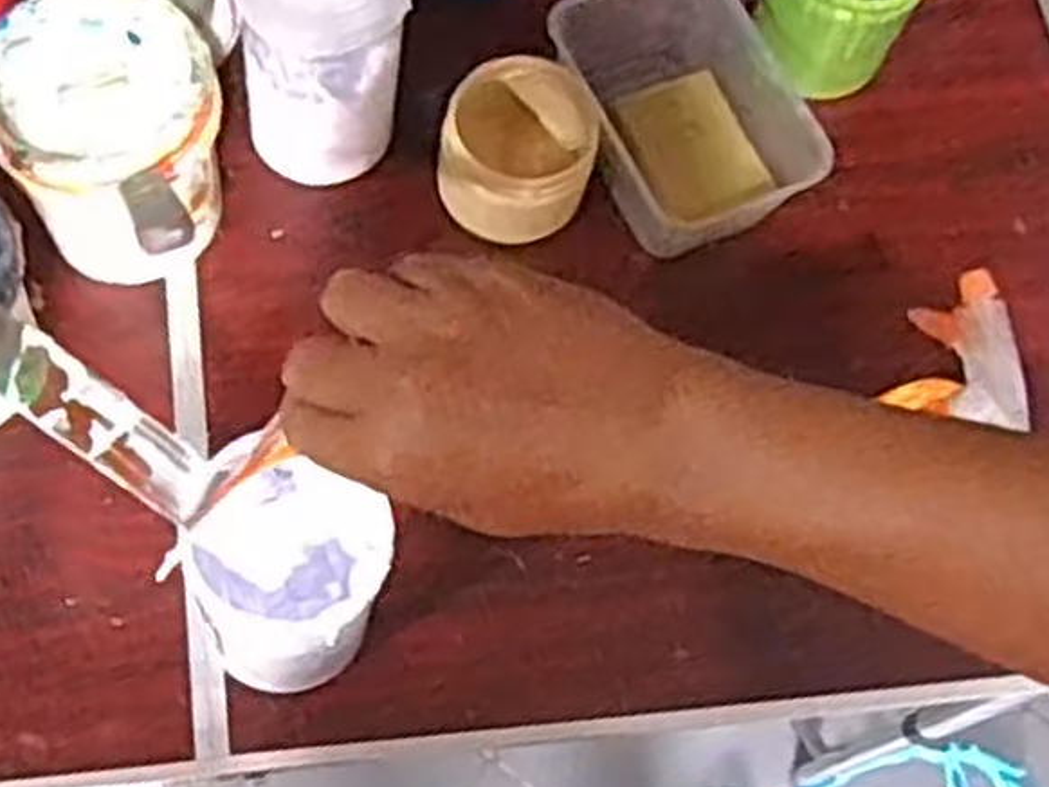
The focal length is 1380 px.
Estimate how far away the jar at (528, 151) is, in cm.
84.9
